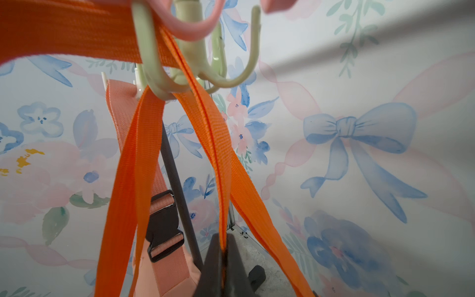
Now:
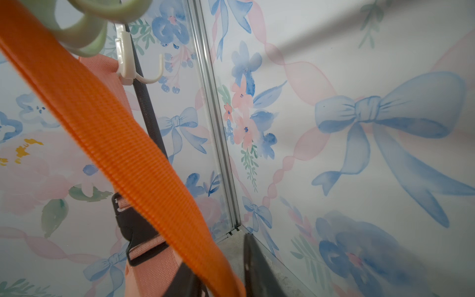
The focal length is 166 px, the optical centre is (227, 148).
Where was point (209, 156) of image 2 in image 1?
[204, 161]
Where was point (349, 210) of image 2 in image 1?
[332, 210]
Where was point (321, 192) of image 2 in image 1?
[309, 195]
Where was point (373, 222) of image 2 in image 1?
[351, 220]
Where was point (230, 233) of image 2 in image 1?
hidden
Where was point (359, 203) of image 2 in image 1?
[340, 204]
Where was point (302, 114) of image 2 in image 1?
[293, 126]
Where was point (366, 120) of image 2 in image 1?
[345, 135]
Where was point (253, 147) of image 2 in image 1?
[247, 153]
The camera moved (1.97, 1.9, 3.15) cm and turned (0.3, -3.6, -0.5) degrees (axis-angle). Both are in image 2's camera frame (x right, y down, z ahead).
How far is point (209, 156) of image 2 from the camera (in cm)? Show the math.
Match in image 1: (204, 161)
Lens distortion: small
With the camera's turn undone = (204, 161) rotated by (-0.3, 3.6, 0.5) degrees = (214, 162)
Disparity in y = 162 - 156 = 6 px, too small to triangulate
Estimated depth ≈ 57.4 cm
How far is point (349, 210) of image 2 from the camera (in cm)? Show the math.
Match in image 1: (332, 210)
Lens distortion: small
With the camera's turn undone = (332, 210) rotated by (-0.3, 3.6, 0.5) degrees = (347, 215)
Disparity in y = 215 - 210 = 5 px, too small to triangulate
Estimated depth ≈ 26.7 cm
